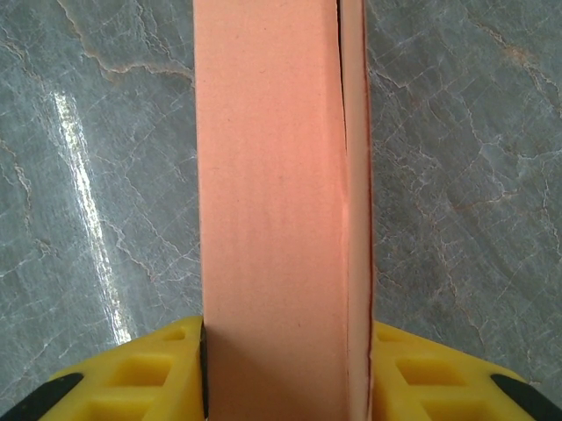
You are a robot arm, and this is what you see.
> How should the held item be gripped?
Grip it gently but firmly by its sides so it doesn't get crushed.
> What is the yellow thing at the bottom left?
A gripper finger.
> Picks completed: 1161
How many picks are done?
1161 picks
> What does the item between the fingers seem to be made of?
It seems to be made of cardboard.
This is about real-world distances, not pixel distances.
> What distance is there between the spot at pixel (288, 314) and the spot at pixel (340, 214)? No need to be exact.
Going straight from the spot at pixel (288, 314) to the spot at pixel (340, 214) covers 0.03 m.
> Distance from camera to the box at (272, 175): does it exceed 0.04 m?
Yes
